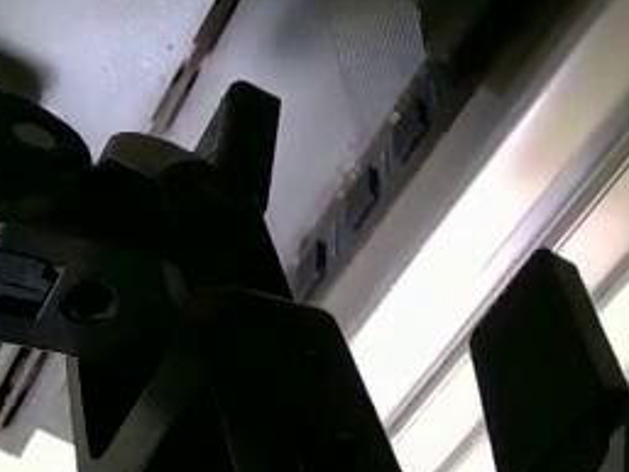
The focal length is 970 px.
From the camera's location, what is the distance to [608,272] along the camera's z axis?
0.189m

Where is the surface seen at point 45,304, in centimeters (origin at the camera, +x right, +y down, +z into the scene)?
(-2.7, 0.7, 9.9)

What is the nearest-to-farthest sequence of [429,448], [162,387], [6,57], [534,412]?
[162,387]
[534,412]
[6,57]
[429,448]

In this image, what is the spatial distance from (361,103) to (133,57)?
0.041m

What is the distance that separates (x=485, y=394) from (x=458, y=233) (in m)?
0.050

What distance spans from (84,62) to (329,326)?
3.62 inches

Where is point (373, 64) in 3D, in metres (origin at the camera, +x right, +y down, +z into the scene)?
(0.010, -0.030, 0.169)

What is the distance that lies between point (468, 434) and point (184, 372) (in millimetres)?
131

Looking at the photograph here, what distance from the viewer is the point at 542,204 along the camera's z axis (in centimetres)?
18.3

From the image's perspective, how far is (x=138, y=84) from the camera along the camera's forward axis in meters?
0.174

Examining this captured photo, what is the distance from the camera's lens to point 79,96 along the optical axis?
6.90 inches

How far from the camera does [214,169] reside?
12.3 cm

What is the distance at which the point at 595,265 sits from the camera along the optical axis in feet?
0.618

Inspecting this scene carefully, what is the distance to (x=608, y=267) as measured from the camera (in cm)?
18.8

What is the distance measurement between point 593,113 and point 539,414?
0.216 feet

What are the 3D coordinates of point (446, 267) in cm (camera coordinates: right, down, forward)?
(2.6, 0.6, 19.1)

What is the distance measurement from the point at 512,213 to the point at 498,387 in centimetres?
5.1

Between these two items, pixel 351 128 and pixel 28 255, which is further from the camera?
pixel 351 128

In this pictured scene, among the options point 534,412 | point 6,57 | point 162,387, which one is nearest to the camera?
point 162,387

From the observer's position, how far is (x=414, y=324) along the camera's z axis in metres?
0.198

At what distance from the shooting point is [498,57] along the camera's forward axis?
0.547 ft

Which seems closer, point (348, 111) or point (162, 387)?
point (162, 387)

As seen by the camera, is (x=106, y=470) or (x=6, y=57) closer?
(x=106, y=470)
